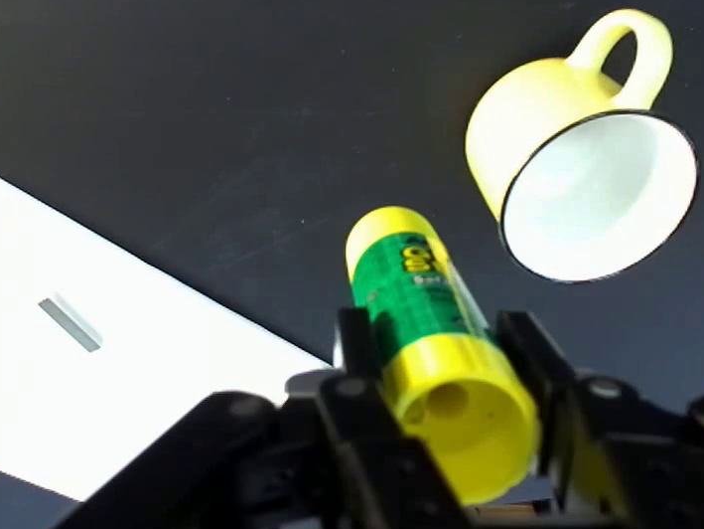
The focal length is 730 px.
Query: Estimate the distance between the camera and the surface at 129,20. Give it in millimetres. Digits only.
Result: 360
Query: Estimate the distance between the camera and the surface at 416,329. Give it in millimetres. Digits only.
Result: 155
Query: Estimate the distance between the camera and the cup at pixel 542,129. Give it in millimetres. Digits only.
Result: 344
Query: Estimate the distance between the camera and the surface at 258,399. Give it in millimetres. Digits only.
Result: 121
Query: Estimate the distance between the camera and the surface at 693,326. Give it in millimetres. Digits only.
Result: 545
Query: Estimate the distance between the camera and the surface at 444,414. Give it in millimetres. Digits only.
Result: 159
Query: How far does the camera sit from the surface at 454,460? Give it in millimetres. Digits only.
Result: 155
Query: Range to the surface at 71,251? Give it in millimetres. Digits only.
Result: 428
